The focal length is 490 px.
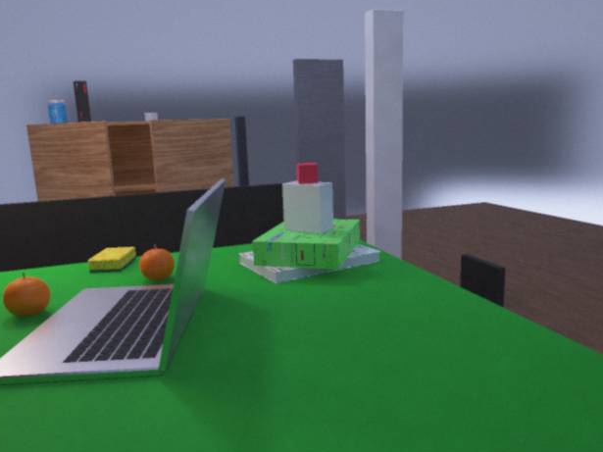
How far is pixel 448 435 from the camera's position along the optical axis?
17.47 inches

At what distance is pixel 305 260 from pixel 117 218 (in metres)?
0.648

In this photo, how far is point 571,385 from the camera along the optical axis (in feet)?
1.700

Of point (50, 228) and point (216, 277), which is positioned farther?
point (50, 228)

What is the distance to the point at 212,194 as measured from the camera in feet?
2.223

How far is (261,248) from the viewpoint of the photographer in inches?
36.52

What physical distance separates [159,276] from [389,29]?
55.76 inches

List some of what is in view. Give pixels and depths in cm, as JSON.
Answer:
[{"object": "laptop", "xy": [120, 320], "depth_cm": 71.4}, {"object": "box", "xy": [307, 246], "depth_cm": 90.0}, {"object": "cube", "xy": [307, 173], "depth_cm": 97.4}]

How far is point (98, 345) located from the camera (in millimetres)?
632

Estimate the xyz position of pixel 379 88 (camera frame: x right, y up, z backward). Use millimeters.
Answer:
(307, 538, -1903)

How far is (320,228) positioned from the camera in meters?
0.965

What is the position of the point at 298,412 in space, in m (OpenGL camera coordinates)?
(-0.003, -0.188, -0.490)

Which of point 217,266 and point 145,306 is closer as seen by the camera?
point 145,306

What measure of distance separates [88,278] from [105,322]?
0.293 metres

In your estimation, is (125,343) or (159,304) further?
(159,304)

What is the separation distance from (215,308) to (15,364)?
11.21 inches

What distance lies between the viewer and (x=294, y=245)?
0.907 m

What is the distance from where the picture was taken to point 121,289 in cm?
85.5
